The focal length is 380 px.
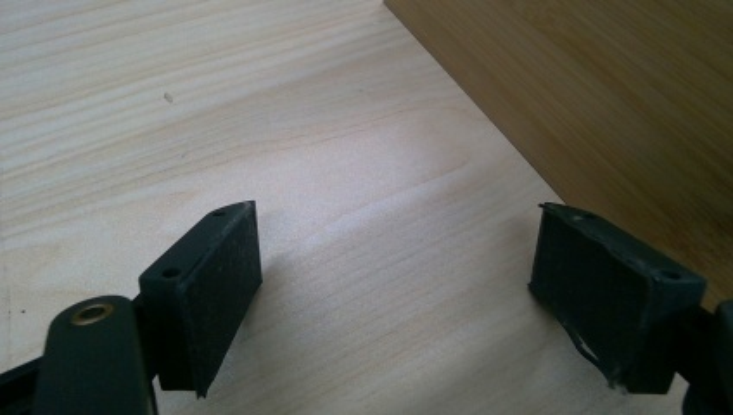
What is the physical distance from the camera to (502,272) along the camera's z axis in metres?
0.11

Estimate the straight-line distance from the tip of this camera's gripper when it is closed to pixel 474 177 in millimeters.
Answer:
33

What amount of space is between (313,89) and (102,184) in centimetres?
7.8

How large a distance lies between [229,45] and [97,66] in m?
0.05

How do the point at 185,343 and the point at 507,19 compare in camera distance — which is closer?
the point at 185,343

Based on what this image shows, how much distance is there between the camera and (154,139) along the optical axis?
13.0 centimetres

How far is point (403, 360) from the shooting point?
0.10 metres

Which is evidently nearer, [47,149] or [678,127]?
[678,127]

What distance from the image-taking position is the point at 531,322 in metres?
0.10

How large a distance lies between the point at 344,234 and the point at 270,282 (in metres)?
0.03

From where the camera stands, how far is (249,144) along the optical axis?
0.13 m

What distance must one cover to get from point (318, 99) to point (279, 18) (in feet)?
0.17

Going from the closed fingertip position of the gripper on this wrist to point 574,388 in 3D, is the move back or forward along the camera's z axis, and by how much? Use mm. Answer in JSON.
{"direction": "back", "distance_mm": 18}

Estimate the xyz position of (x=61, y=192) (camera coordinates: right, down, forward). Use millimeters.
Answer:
(-98, -5, 119)

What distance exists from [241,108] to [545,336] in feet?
0.41

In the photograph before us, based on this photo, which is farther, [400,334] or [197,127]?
[197,127]

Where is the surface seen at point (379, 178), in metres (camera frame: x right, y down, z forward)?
(0.004, -0.009, 0.123)

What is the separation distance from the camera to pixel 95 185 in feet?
0.39

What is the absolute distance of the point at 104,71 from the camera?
0.14 metres

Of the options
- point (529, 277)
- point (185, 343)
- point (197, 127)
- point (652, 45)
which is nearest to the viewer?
point (185, 343)

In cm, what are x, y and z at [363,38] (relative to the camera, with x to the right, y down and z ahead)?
(-0.1, -7.0, 15.6)

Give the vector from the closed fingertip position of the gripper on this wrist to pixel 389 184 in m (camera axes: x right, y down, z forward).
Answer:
(-0.002, -0.015, 0.009)

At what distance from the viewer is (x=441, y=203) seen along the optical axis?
0.392 feet

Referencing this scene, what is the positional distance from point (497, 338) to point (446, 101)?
0.279ft

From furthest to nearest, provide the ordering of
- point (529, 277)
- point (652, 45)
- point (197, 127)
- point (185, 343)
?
point (197, 127) → point (529, 277) → point (652, 45) → point (185, 343)

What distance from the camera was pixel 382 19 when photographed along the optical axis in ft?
0.53

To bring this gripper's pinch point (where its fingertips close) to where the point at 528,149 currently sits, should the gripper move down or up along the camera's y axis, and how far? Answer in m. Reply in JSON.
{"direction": "up", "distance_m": 0.027}
